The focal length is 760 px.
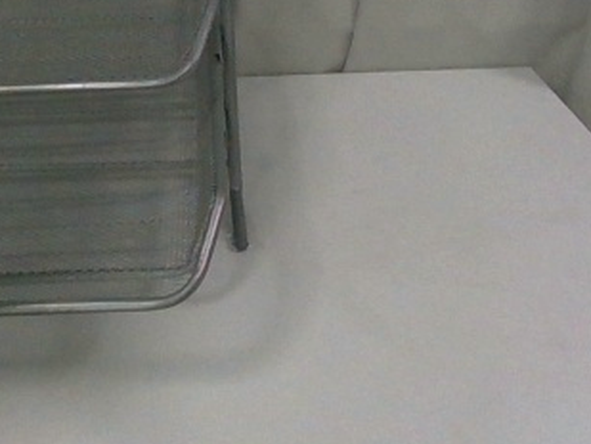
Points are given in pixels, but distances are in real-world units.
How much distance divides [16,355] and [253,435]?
0.495ft

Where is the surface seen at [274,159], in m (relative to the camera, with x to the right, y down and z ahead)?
(-0.018, -0.052, 0.631)

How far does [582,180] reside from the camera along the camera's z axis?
0.623 m

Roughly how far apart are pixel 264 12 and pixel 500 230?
0.983 ft

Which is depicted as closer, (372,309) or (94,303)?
(94,303)

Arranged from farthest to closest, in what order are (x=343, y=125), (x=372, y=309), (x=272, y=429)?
(x=343, y=125)
(x=372, y=309)
(x=272, y=429)

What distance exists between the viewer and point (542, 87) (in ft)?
2.464

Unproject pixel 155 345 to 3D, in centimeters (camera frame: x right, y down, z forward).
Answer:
(-8.5, 7.4, 46.1)

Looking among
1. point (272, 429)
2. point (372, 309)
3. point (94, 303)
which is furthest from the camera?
point (372, 309)

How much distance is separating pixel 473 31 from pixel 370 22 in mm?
107

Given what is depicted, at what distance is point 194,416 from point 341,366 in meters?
0.091

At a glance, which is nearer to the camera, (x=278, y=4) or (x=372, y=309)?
(x=372, y=309)

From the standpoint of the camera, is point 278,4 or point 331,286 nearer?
point 331,286

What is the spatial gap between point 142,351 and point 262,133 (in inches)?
10.52

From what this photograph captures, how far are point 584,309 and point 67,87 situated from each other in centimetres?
34.4

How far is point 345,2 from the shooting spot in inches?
28.01

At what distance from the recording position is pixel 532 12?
0.736m

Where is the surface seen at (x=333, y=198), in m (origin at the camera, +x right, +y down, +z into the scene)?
(0.028, -0.019, 0.591)

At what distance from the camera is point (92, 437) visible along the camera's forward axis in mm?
406

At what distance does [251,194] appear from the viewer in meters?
0.590

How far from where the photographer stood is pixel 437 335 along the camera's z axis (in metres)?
0.480

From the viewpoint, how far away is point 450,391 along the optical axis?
445 millimetres

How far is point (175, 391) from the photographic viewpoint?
0.434 meters
